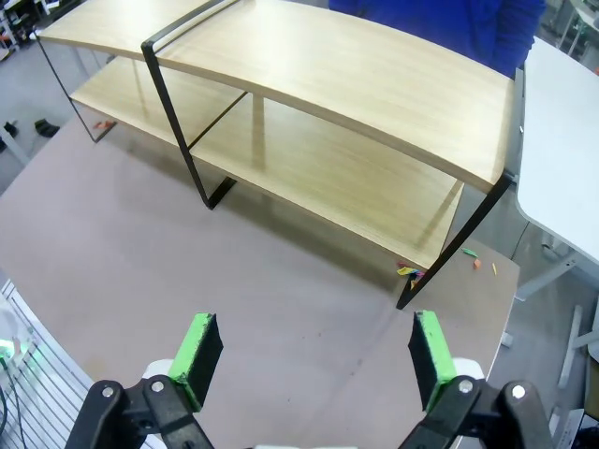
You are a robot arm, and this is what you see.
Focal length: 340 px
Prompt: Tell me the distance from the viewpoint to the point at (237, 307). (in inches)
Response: 21

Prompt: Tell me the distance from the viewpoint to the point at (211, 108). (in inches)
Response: 22

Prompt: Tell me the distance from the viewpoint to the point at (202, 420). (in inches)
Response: 18

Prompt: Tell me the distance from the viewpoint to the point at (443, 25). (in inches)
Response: 21

